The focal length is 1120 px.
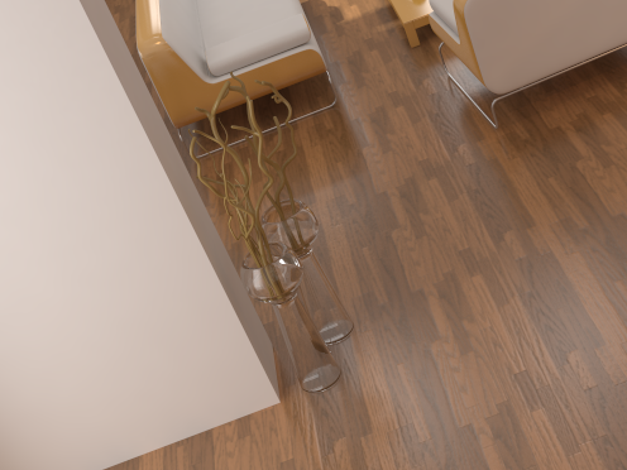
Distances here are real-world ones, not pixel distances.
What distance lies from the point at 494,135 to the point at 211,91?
150 cm

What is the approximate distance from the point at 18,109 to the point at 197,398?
1156 mm

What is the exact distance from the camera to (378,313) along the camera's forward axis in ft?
13.5

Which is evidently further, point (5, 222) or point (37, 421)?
point (37, 421)

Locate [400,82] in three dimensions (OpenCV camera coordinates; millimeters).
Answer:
(442, -777, 5703)

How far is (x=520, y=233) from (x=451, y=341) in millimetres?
623

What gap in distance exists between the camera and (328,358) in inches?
151

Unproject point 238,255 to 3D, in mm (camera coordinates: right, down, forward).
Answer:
(-316, 89, 4825)

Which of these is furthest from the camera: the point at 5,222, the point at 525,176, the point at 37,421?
the point at 525,176

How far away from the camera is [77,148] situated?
11.0ft

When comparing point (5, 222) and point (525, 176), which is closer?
point (5, 222)

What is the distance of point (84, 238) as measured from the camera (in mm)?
3496

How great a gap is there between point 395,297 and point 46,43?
5.28 feet

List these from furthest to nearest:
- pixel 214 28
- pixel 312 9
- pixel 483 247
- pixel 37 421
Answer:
pixel 312 9 → pixel 214 28 → pixel 483 247 → pixel 37 421

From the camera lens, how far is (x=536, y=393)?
11.3ft

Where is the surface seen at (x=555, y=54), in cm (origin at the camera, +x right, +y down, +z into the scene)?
(105, -78, 478)

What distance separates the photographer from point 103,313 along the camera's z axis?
364 centimetres

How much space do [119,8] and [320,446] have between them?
5.58m

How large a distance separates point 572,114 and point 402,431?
1.92 metres

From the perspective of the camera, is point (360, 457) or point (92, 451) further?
point (92, 451)

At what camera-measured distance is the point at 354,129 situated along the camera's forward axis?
544cm

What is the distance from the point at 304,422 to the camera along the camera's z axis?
12.3ft

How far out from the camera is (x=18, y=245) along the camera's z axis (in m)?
3.49
